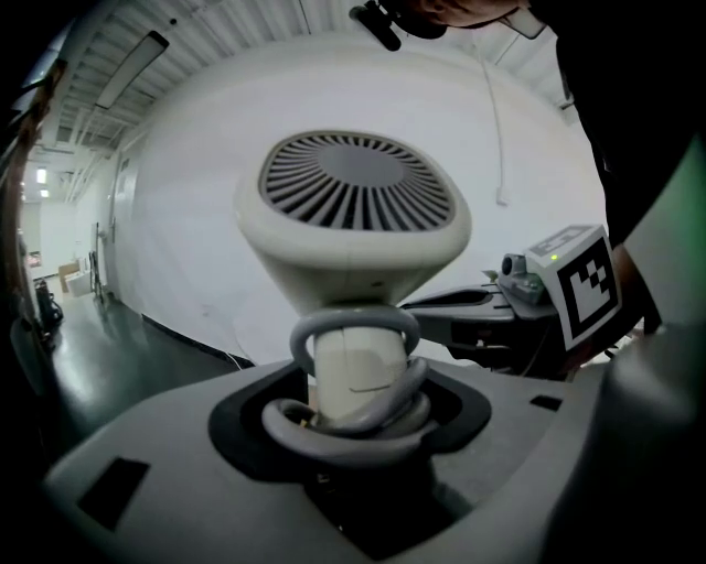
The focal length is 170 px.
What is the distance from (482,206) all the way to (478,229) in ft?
0.454

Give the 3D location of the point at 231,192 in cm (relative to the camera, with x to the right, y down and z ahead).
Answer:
(-76.9, -55.3, 83.9)

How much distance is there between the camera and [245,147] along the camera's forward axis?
78.1cm

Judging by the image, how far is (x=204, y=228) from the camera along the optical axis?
2.914 ft

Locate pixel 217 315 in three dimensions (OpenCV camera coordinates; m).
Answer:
(-0.970, 0.260, 0.987)

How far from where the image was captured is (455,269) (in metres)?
0.799

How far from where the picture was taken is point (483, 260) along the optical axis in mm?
773

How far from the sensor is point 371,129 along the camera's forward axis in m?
0.725

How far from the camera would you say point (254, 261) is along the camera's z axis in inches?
35.53

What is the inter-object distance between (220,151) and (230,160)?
0.503 ft

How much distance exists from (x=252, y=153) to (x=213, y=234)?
0.576 m

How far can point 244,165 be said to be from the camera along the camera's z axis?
80.8 centimetres

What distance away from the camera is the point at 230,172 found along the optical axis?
81.5 centimetres

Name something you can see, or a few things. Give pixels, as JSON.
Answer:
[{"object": "grille", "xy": [356, 197]}, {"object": "grey cord", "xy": [395, 409]}]

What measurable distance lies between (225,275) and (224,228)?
12.11 inches
